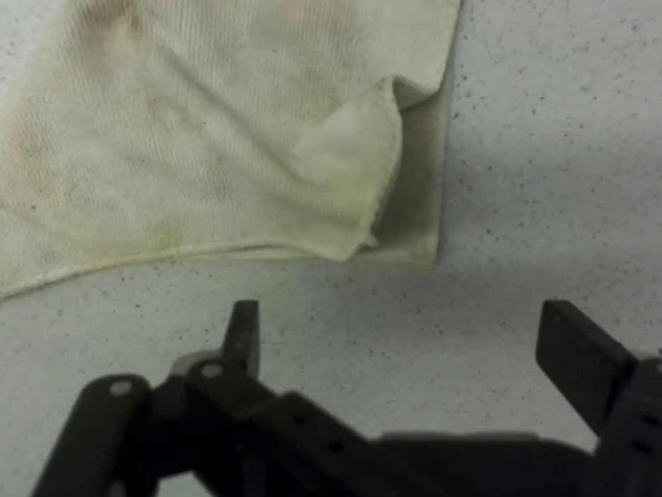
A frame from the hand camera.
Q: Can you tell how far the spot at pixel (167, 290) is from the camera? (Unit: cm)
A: Around 28.2 centimeters.
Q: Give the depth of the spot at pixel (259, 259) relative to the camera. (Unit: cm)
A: Maybe 27.9 centimeters.
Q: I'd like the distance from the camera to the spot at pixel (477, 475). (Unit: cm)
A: That's 8.8 centimeters.
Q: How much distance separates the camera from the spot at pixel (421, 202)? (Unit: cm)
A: Approximately 27.0 centimeters.
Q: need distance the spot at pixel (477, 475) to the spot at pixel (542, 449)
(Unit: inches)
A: Best guess: 0.6 inches.
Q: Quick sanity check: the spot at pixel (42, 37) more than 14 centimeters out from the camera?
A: yep
